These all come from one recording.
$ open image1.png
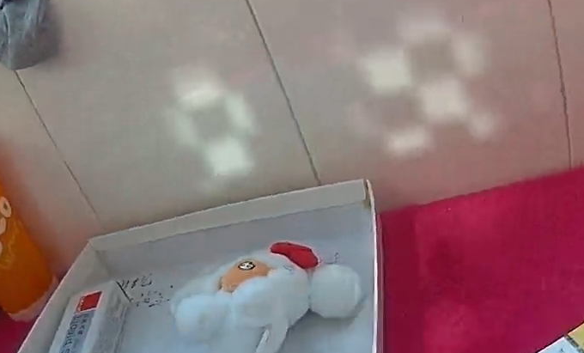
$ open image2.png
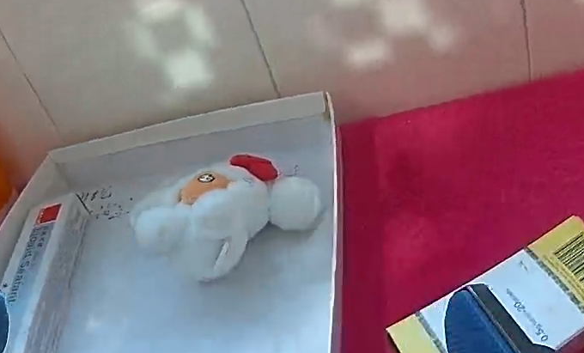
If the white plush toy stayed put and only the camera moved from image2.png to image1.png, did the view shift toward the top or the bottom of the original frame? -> the top
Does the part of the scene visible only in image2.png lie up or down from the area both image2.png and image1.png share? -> down
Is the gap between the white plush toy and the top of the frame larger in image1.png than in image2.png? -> yes
